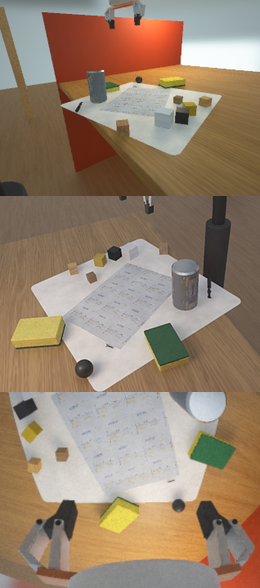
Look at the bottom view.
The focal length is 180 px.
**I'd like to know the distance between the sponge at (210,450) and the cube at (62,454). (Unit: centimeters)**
33.9 centimeters

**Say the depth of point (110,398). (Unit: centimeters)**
31.4 centimeters

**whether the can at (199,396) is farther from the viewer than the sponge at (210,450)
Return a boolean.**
false

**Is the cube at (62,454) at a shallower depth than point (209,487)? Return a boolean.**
true

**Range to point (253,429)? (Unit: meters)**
0.349 meters

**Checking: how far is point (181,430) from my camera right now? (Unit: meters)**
0.362 meters

